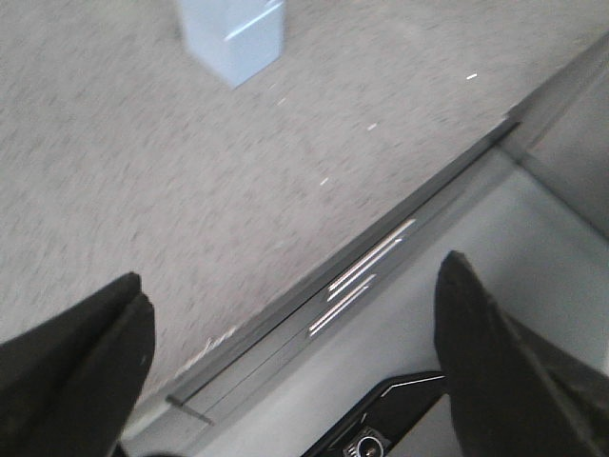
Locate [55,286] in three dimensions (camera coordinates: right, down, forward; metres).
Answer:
(-0.165, 0.052, 0.312)

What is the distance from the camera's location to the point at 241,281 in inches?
12.81

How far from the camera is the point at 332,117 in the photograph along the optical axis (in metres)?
0.398

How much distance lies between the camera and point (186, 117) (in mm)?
383

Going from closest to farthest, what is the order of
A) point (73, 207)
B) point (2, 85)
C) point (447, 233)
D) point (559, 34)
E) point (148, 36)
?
1. point (73, 207)
2. point (2, 85)
3. point (148, 36)
4. point (559, 34)
5. point (447, 233)

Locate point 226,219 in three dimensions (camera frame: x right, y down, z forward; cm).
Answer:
(-5.8, 0.9, 34.6)

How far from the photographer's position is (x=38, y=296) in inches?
12.12

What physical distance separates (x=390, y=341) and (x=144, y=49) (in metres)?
0.952

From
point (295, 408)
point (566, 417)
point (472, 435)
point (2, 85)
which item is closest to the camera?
point (566, 417)

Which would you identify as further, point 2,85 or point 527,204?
point 527,204

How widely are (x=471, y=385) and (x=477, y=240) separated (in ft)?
4.261

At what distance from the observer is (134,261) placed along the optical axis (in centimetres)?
32.5

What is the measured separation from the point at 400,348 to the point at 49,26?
1008 mm

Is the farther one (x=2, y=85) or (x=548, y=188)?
(x=548, y=188)

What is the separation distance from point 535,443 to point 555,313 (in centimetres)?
133.8

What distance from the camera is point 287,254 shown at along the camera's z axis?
33.8cm

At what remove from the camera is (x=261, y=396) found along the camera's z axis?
42.45 inches

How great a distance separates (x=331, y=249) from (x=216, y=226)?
86mm

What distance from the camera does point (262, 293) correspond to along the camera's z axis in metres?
0.323

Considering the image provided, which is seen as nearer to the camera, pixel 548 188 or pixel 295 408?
pixel 295 408

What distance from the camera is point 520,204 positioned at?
1.372m

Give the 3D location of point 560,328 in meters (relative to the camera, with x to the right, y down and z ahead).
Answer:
(0.660, 0.313, 1.215)

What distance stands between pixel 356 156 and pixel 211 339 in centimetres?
18.1
